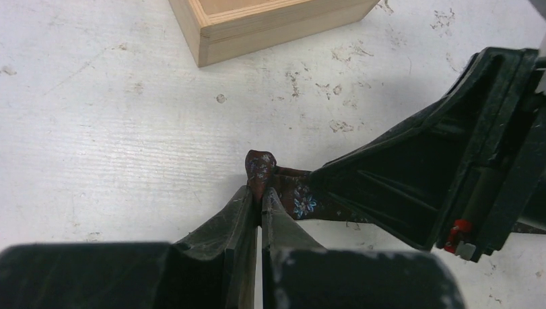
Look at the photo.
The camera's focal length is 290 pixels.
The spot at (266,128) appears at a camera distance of 22.7 cm.
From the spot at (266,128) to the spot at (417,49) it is 17.6 cm.
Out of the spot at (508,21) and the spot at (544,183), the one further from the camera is the spot at (508,21).
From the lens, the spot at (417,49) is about 28.4 cm away.
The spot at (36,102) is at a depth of 18.6 cm.
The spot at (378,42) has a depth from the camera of 27.2 cm.
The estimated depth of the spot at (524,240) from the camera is 28.0 cm.
